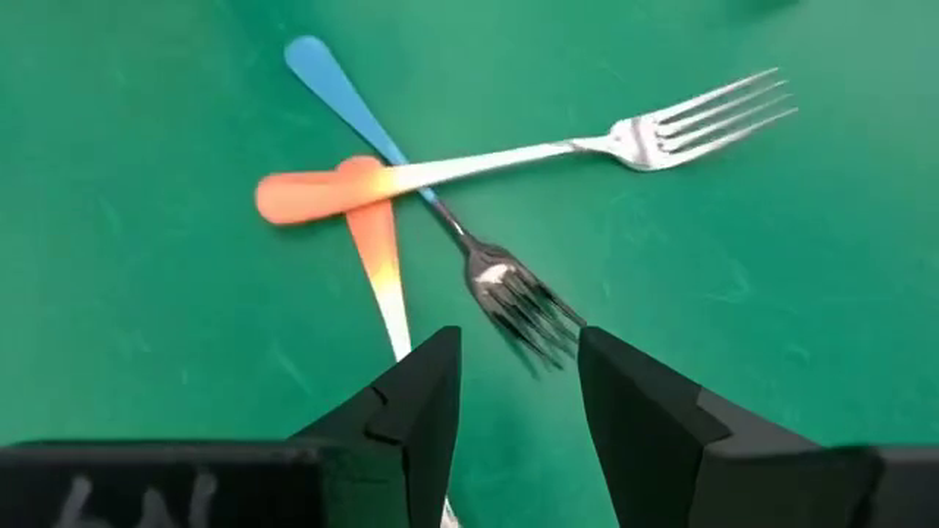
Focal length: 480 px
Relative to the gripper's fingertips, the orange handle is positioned 7.8 cm left, 1.6 cm up and 8.2 cm forward.
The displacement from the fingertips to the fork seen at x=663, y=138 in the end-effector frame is 6.8 cm right, 3.5 cm up and 11.1 cm forward.
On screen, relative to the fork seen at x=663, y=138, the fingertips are lower.
